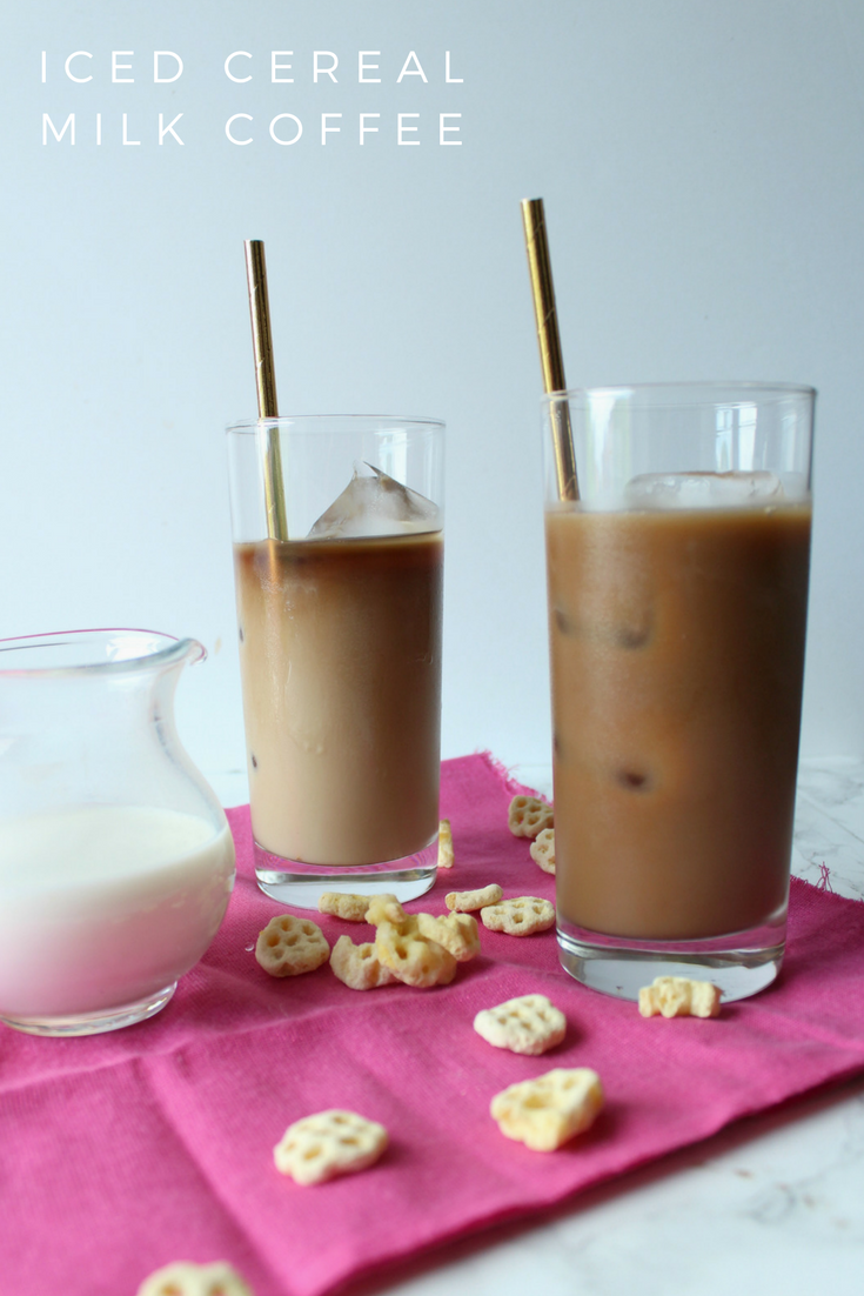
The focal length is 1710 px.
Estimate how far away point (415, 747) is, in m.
0.504
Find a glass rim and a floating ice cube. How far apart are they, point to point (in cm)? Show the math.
Glass rim: at (685, 389), depth ~ 40.3 cm
Floating ice cube: at (703, 490), depth ~ 40.3 cm
Gap in the image plane ~ 2.4 cm
Depth gap = 40.3 - 40.3 = 0.0 cm
Total distance = sqrt(gap in the image plane**2 + depth gap**2) = sqrt(2.4**2 + 0.0**2) = 2.4 cm
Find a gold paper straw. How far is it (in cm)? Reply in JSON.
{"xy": [548, 341], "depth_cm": 43.7}
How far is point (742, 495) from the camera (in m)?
0.405
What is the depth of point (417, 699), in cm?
50.2
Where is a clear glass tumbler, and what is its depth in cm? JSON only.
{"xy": [677, 679], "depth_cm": 41.1}
